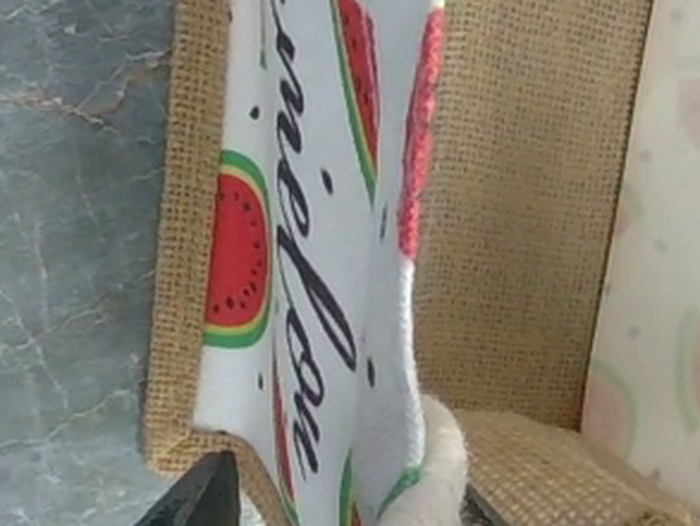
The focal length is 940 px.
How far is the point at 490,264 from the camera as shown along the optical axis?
0.25 m

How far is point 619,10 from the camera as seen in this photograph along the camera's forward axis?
0.25 metres

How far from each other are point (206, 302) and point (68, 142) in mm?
50

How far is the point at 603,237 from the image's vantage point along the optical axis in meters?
0.26

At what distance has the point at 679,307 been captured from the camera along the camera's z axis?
243mm

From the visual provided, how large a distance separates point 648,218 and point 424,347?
0.229 ft

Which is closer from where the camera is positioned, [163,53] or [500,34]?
[163,53]

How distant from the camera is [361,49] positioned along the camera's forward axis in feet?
0.40

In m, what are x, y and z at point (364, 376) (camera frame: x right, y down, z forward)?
(0.002, 0.016, 0.126)

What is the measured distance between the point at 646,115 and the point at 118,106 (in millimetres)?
137

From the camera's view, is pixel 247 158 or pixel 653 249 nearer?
pixel 247 158

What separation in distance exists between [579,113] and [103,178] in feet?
0.41

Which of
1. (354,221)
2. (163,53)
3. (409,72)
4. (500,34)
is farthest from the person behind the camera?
(500,34)

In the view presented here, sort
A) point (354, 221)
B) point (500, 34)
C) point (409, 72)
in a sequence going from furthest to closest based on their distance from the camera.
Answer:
point (500, 34)
point (354, 221)
point (409, 72)

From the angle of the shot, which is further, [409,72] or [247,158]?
[247,158]

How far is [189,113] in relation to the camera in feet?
0.72

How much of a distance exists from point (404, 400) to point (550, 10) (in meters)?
0.16

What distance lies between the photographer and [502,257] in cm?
25.5

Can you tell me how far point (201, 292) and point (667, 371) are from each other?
0.402 ft

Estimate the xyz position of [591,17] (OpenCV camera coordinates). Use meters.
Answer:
(0.063, -0.063, 0.250)

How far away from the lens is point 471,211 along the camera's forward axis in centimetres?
24.9

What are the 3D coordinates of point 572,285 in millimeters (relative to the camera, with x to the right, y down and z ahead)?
(62, 7, 264)

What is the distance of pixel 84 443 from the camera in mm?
229
